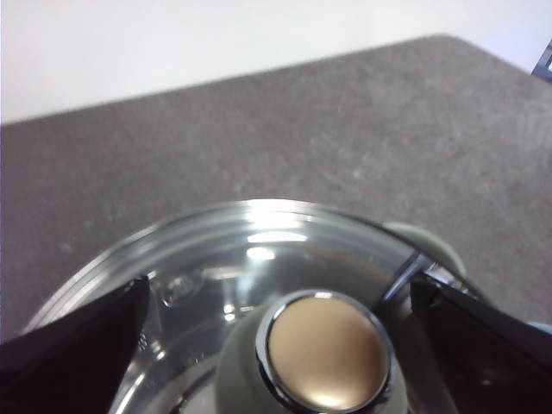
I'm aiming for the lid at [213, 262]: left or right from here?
left

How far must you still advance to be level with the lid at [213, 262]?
10.5 cm

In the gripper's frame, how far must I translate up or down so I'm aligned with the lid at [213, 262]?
down by 4.8 cm

